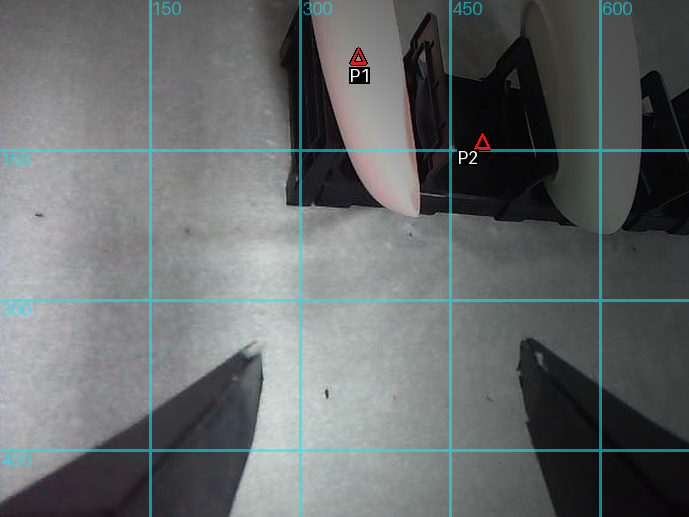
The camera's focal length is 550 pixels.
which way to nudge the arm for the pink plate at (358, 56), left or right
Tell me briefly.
Left, I think.

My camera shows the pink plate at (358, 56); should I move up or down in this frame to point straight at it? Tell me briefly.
Up, in the camera frame.

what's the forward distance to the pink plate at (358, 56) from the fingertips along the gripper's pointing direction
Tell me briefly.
Roughly 15.0 cm ahead of the tips.

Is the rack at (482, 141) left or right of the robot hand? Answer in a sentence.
Pretty sure it's right.

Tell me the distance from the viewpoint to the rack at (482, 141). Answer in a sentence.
The rack at (482, 141) sits about 42.6 cm away.

